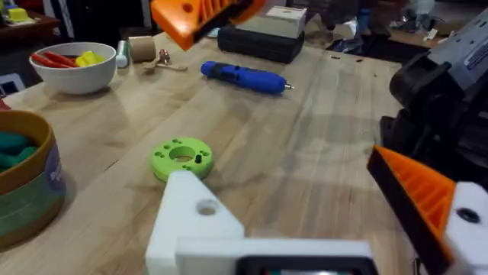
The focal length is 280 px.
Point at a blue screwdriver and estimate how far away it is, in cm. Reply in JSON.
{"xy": [244, 76], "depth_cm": 61.9}
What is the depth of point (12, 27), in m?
1.205
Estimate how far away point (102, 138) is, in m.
0.456
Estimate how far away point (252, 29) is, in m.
0.820
